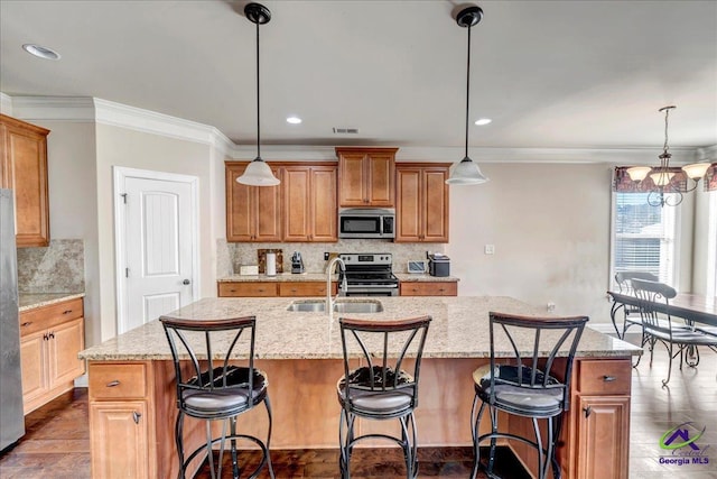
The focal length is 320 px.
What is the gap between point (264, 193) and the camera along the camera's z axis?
4188 millimetres

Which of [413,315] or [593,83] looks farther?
[593,83]

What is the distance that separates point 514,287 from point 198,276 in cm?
416

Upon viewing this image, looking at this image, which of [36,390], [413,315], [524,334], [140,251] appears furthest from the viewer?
[140,251]

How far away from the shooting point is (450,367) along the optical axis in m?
2.10

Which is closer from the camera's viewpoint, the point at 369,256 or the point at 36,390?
the point at 36,390

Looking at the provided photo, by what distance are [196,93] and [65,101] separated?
1227mm

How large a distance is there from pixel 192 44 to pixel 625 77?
10.4 feet

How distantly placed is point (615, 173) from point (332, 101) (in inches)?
165

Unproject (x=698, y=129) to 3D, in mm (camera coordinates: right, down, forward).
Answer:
(3883, -1254, 3686)

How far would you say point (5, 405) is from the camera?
215cm

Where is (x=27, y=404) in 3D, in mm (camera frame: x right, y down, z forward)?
(-2552, 1270, 2488)

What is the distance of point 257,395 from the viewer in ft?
5.19

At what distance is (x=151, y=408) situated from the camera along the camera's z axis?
62.4 inches

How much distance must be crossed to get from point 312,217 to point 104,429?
298cm

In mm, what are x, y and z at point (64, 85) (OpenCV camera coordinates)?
(-2406, -1256, 2641)

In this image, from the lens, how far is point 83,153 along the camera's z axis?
9.69 ft

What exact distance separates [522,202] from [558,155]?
0.82m

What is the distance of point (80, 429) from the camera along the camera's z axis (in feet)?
7.85

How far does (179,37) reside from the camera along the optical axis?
1990 millimetres

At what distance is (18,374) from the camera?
225 centimetres

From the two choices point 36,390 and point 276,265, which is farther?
point 276,265

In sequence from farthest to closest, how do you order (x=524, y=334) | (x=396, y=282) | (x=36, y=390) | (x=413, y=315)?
(x=396, y=282) > (x=36, y=390) > (x=413, y=315) > (x=524, y=334)
